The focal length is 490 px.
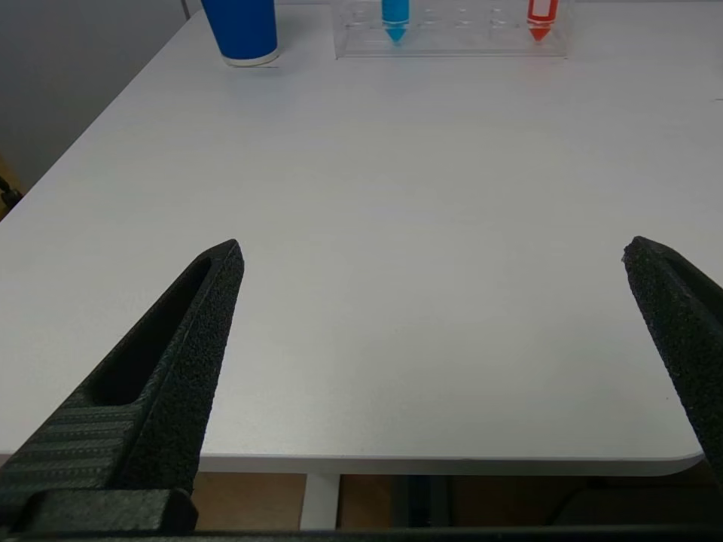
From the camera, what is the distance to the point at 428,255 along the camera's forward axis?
0.986ft

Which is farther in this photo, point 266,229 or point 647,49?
point 647,49

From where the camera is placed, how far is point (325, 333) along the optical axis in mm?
265

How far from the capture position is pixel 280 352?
259 millimetres

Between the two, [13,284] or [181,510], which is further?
[13,284]

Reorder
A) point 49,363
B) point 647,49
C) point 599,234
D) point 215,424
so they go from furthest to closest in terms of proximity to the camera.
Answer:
point 647,49 → point 599,234 → point 49,363 → point 215,424

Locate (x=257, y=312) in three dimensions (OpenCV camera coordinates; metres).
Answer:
(-0.057, 0.023, 0.279)

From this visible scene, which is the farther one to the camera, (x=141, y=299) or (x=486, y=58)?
(x=486, y=58)

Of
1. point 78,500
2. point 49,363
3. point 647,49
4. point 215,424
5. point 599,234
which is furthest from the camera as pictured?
point 647,49

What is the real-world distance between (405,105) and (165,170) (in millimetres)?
212

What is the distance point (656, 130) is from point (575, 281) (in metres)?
0.207

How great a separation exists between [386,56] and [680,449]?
18.13 inches

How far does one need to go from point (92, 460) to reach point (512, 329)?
0.728 ft

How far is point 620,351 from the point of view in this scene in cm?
24.1

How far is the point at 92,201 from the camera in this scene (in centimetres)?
36.5

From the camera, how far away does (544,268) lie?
11.27 inches

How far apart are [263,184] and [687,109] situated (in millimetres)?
376

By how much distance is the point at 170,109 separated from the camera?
1.508 feet

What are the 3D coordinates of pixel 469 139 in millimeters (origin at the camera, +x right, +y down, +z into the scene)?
(89, -108, 392)

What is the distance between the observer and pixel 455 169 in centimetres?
36.4

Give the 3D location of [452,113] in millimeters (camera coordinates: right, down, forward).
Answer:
(82, -141, 427)

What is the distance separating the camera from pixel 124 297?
29.5 cm

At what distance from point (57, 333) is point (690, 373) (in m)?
0.299
